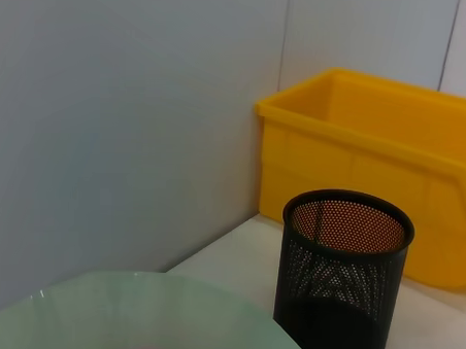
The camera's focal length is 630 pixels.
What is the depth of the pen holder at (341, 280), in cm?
40.3
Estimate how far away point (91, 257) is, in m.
0.464
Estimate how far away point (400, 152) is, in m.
0.481
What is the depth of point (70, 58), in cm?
38.5
